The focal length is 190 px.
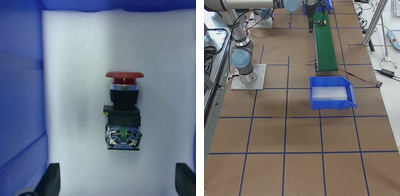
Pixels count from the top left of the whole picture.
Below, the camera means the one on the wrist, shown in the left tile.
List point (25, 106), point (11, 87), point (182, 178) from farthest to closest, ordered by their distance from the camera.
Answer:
point (25, 106)
point (11, 87)
point (182, 178)

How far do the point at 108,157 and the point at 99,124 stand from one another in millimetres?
40

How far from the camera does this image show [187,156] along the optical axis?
213 millimetres

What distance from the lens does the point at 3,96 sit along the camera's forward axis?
0.467ft

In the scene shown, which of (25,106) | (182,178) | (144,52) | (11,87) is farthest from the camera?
(144,52)

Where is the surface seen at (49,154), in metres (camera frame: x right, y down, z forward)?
(-0.057, 0.066, 0.223)

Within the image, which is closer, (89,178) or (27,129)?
(27,129)

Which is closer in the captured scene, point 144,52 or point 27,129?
point 27,129

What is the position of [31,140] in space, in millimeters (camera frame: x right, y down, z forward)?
(-65, 42, 187)

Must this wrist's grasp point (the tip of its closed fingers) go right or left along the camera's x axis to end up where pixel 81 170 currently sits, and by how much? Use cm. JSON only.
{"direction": "left", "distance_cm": 3.8}

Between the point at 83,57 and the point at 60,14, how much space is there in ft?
0.172

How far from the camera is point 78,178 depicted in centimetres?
22.4

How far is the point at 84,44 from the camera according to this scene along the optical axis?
0.210 metres

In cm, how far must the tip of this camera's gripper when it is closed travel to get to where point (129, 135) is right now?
3.8

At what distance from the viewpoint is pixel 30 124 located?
18.6 centimetres

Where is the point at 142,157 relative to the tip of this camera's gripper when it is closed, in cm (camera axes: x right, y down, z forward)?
(3.4, 1.1, 5.8)

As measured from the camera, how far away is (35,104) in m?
0.196

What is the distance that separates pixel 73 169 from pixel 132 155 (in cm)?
7.1

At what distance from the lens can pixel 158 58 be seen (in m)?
0.206

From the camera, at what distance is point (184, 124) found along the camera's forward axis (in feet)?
0.689

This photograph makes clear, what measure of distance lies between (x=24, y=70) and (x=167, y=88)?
148 mm

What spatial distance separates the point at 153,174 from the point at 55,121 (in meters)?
0.130

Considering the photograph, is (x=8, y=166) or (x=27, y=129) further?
(x=27, y=129)

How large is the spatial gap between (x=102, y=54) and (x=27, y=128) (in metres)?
0.109

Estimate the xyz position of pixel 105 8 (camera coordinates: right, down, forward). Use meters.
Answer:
(0.008, -0.097, 0.205)

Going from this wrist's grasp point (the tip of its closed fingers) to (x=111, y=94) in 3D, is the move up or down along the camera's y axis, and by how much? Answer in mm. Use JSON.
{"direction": "up", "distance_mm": 61}

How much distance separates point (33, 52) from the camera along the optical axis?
19.3 cm
